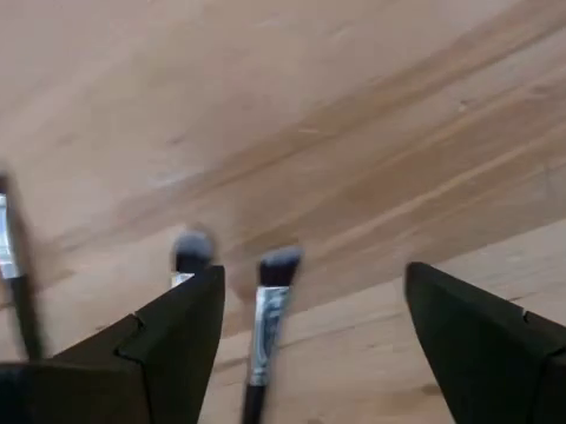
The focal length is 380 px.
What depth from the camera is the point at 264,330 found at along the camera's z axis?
127mm

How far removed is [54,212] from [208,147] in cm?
5.8

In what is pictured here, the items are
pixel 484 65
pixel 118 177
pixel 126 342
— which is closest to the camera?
pixel 126 342

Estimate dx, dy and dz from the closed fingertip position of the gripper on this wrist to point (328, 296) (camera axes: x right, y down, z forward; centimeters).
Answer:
(0.2, 0.7, 0.8)

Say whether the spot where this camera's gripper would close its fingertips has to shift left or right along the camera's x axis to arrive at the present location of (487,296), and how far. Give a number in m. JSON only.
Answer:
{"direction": "right", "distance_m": 0.033}

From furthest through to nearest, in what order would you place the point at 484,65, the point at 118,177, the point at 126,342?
the point at 118,177
the point at 484,65
the point at 126,342

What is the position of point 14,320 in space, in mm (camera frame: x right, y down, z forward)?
(-104, 42, 148)

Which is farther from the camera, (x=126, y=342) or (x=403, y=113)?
(x=403, y=113)

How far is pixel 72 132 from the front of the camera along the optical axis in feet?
0.353

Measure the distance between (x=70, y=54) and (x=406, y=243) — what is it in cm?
10.1

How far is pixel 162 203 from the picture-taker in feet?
0.370

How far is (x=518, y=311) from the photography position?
74 mm

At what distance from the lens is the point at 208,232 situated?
0.376 ft

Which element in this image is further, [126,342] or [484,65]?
[484,65]

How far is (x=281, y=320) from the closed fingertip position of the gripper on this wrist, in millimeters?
26

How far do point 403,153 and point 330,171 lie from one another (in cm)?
1.9

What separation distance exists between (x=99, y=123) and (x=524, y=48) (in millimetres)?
105

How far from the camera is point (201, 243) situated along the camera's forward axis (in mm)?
117

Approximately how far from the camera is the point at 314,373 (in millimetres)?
134

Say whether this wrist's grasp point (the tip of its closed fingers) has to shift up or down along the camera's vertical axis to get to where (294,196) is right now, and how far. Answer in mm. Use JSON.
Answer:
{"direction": "up", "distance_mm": 23}

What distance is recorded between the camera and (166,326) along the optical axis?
2.69 inches

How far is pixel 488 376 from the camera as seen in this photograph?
0.071 m

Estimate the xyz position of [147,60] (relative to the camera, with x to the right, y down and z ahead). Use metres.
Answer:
(-0.034, -0.038, 0.095)

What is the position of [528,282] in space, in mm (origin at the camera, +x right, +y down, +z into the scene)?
(68, 19, 104)

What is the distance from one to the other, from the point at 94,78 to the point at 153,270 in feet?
0.197

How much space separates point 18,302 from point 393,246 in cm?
13.7

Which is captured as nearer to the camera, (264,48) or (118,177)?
(264,48)
